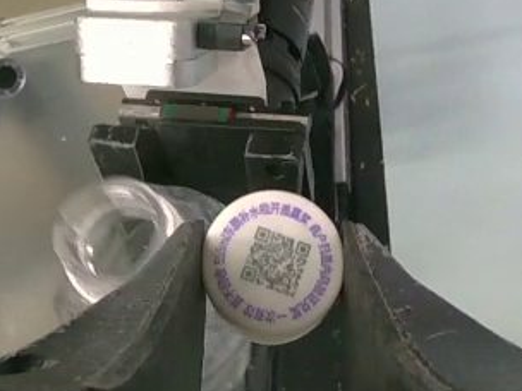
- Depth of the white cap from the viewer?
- That's 13.4 cm.
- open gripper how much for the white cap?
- Just about 2.9 cm.
